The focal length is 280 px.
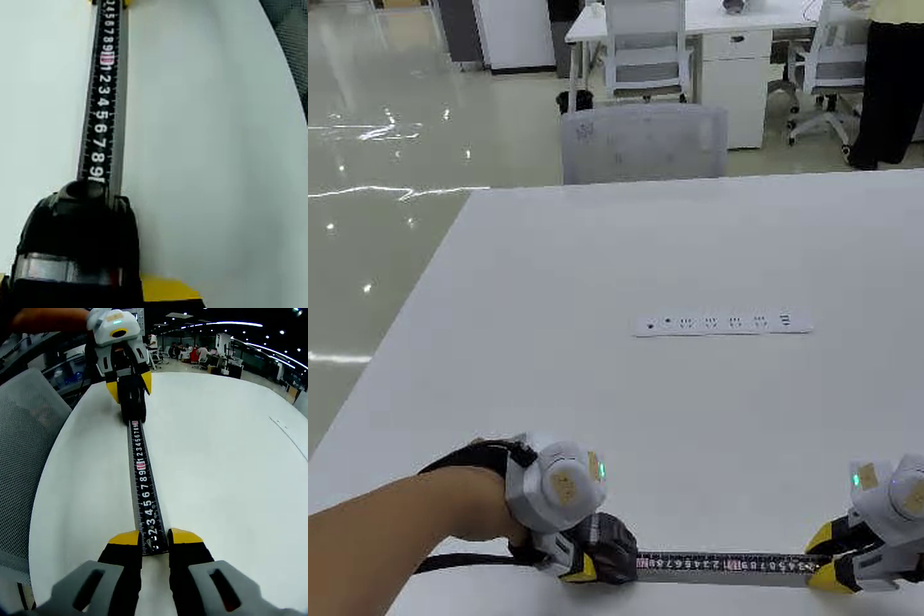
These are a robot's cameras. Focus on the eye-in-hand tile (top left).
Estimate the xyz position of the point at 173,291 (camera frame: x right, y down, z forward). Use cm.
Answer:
(0.9, 5.0, 9.3)

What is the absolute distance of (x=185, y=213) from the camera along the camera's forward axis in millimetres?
173

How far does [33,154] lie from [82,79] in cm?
6.9

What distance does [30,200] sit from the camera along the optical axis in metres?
0.163

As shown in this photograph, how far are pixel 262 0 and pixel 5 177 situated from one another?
327 mm

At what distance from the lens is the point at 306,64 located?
0.790 ft

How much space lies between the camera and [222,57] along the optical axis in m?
0.224

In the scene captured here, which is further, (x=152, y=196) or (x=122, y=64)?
(x=122, y=64)

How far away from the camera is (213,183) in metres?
0.182

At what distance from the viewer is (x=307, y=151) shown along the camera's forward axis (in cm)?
20.0

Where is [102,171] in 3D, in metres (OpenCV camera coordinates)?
(-0.033, 0.012, 0.172)

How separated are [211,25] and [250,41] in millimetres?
40

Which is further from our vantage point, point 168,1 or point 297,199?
point 168,1

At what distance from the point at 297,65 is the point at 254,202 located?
159mm

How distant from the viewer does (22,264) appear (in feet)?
0.268

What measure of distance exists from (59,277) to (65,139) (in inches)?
4.63

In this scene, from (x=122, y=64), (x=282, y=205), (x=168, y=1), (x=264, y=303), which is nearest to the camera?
(x=264, y=303)

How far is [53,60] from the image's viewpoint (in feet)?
0.673

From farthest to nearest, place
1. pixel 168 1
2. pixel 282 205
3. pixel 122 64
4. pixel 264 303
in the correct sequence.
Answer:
pixel 168 1
pixel 122 64
pixel 282 205
pixel 264 303

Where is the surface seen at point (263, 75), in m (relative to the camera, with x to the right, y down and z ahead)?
(0.098, -0.065, 0.222)

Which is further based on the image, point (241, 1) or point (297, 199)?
point (241, 1)

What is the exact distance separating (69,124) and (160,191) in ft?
0.257

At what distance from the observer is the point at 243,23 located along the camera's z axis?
9.67 inches
